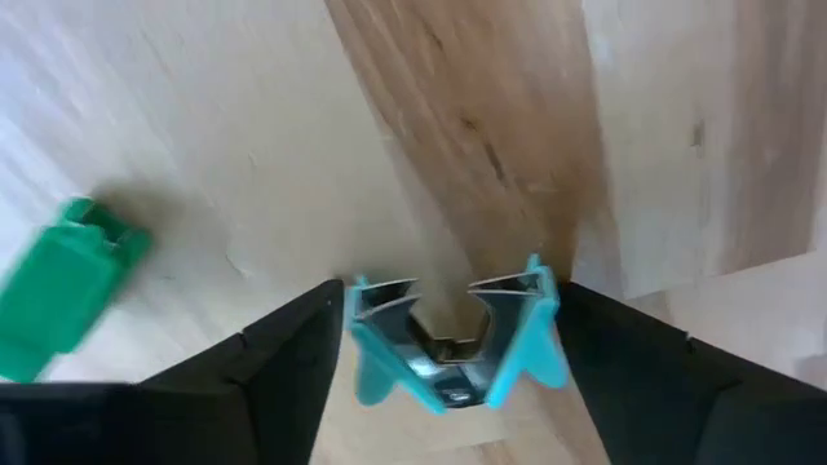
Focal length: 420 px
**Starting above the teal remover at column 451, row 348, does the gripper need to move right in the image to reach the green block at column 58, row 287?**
No.

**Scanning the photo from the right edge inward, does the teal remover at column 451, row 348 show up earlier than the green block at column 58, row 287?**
Yes.

